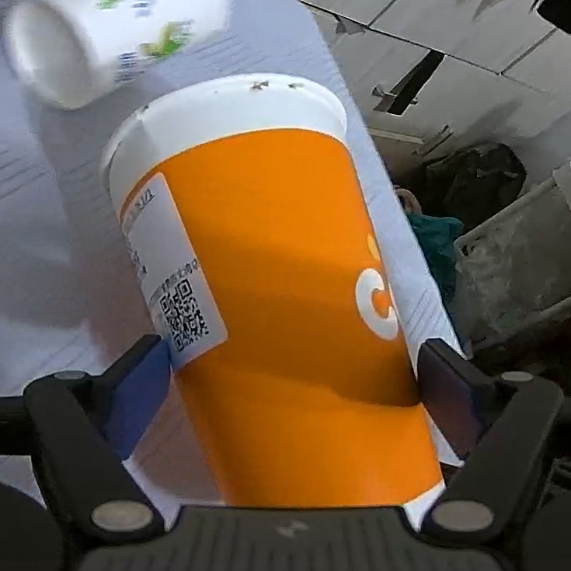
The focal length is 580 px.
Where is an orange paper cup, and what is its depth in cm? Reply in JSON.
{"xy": [231, 180], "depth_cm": 14.1}
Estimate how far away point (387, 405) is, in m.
0.134
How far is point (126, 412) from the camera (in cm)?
11.2
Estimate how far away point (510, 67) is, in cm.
100.6
